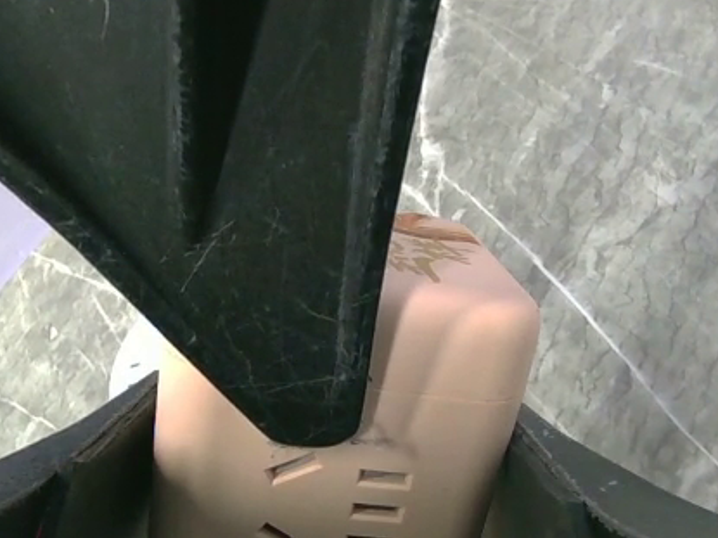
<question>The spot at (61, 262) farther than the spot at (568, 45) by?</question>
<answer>About 0.108 meters further away.</answer>
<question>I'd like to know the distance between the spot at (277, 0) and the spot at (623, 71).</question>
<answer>It comes to 0.360 meters.</answer>
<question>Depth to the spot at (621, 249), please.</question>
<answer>Somewhere near 0.327 meters.</answer>
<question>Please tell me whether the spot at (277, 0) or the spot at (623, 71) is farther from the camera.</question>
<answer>The spot at (623, 71) is deeper.</answer>
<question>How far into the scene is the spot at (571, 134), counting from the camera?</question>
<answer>Approximately 0.376 meters.</answer>
